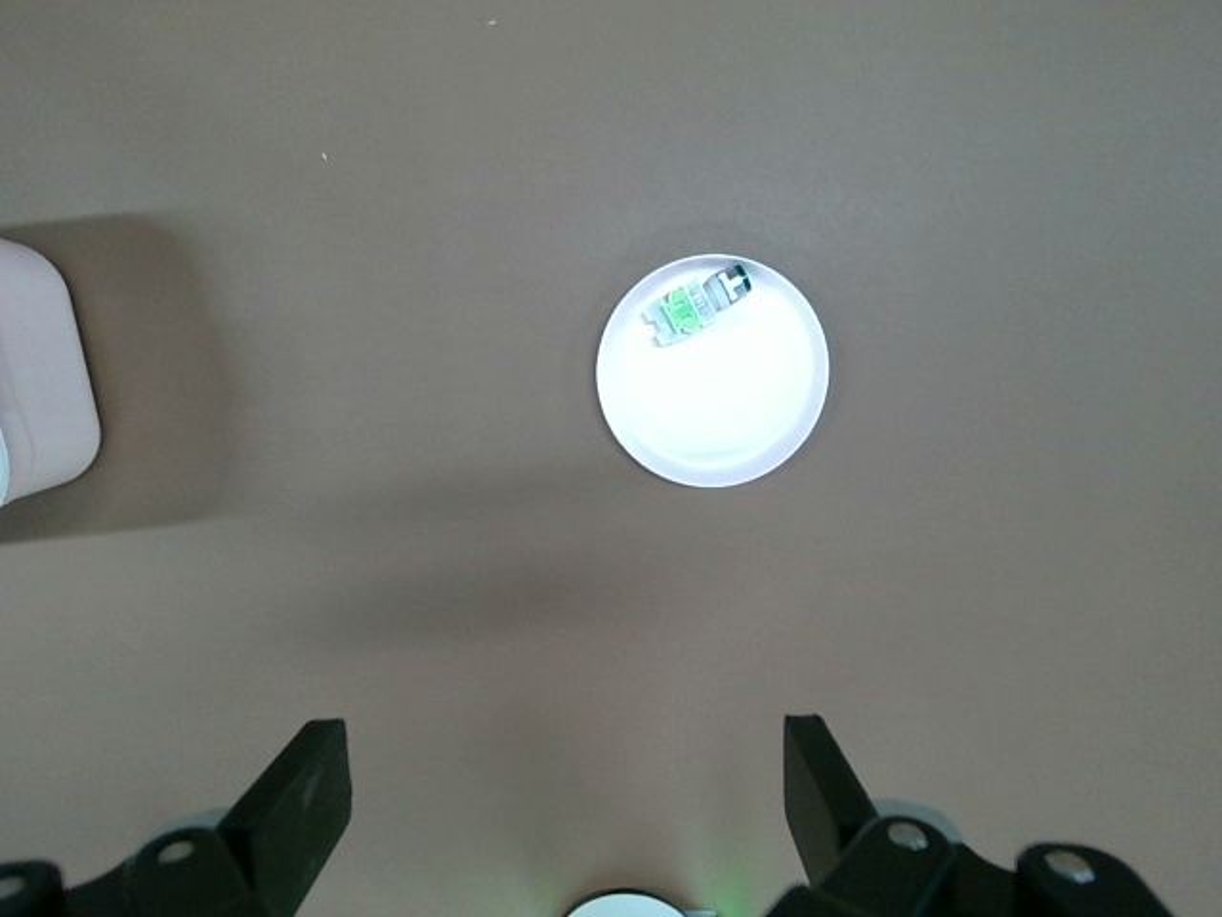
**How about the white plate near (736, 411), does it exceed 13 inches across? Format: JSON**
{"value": false}

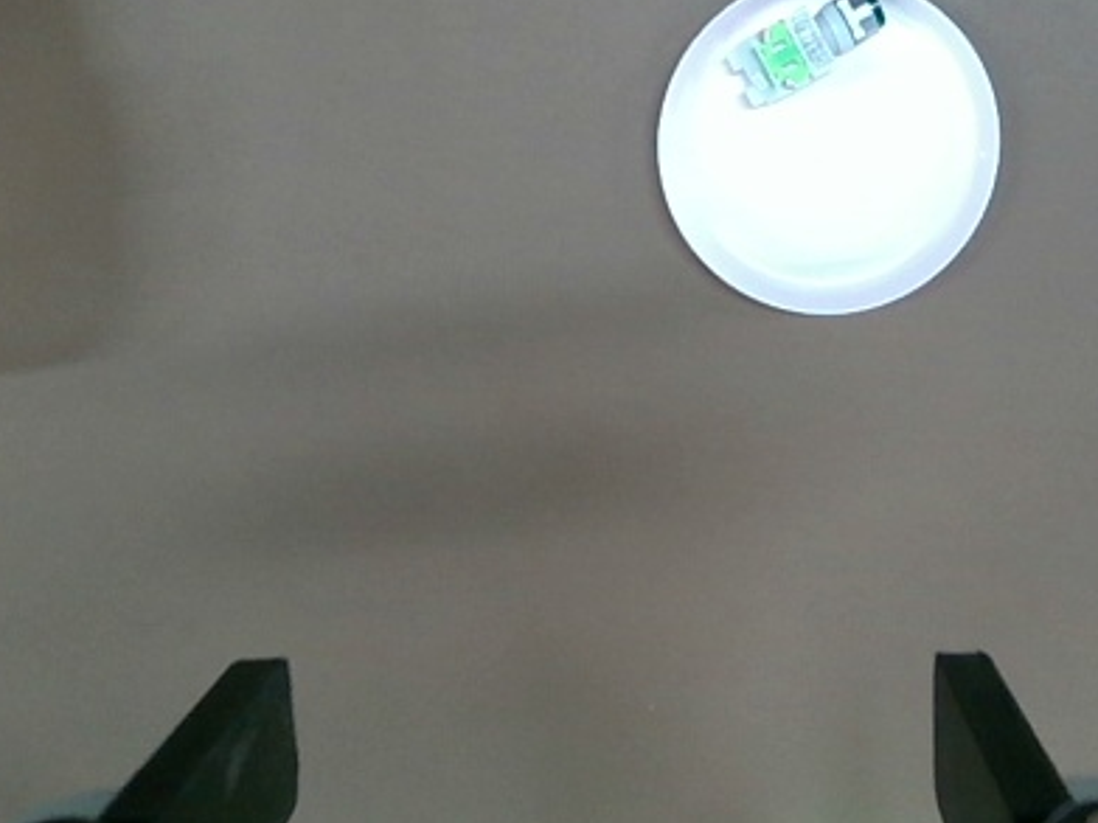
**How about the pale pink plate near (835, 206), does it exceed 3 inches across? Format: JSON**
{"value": true}

